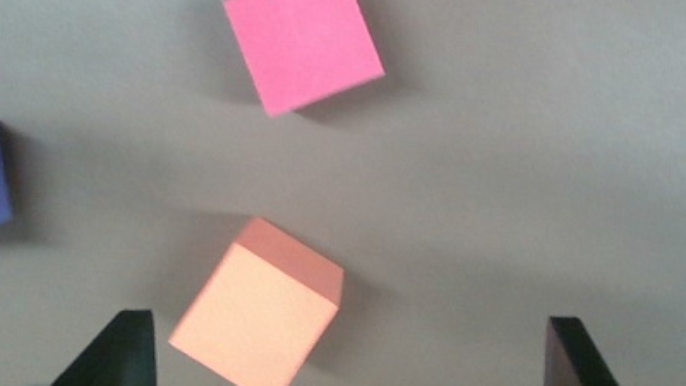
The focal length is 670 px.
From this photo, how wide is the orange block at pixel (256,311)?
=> 60mm
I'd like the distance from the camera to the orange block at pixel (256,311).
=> 319mm
